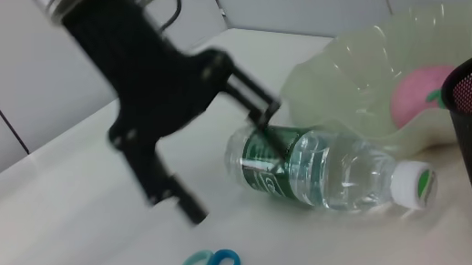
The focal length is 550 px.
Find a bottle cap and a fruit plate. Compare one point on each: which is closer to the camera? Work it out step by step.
Bottle cap: at (413, 187), depth ≈ 36.7 cm
Fruit plate: at (338, 91), depth ≈ 55.4 cm
Compare the depths: 36.7 < 55.4
Closer to the camera: bottle cap
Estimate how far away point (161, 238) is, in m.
0.512
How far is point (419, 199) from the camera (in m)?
0.368
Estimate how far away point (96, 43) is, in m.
0.344
